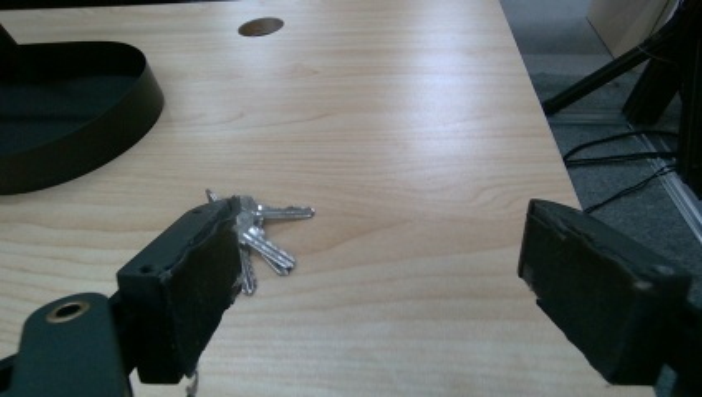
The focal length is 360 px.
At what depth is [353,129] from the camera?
0.249 m

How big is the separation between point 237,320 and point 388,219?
0.089 metres

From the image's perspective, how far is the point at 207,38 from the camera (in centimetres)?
37.7

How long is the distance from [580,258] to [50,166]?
0.284 metres

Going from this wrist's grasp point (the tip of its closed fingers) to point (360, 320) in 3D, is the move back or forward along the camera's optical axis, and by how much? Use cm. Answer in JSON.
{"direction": "forward", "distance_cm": 4.4}

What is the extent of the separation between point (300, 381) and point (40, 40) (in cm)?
51.1

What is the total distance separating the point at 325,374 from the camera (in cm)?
14.3

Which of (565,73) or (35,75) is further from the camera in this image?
(565,73)

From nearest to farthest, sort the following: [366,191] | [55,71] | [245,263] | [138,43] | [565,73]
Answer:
[245,263] → [366,191] → [55,71] → [138,43] → [565,73]

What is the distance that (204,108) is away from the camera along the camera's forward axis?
28.4 centimetres

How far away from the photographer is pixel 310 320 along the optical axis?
158mm

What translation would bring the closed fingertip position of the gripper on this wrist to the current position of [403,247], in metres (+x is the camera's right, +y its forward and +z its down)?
(0.018, 0.068, 0.018)

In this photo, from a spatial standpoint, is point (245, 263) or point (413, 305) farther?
point (245, 263)

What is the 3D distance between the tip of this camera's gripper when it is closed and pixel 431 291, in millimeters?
68

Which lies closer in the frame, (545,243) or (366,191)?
(545,243)

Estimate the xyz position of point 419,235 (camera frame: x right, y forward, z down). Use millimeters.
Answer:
(35, 184, 19)

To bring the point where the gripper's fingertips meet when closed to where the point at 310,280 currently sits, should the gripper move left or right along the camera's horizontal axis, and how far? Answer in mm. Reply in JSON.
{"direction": "left", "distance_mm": 28}

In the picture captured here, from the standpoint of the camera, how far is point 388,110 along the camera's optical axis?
0.261 metres

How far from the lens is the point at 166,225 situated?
0.203 meters

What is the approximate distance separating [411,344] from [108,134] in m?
0.233

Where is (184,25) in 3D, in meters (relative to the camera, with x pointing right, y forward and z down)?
(-0.190, 0.410, -0.198)

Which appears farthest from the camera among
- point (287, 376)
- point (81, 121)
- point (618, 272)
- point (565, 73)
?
point (565, 73)

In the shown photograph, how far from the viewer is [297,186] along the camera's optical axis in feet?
0.708

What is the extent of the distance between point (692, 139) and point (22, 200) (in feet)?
4.548

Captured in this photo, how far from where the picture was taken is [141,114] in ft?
0.853

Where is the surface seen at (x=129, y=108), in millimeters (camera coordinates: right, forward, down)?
(-153, 248, -62)

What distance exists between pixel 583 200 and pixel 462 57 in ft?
2.957
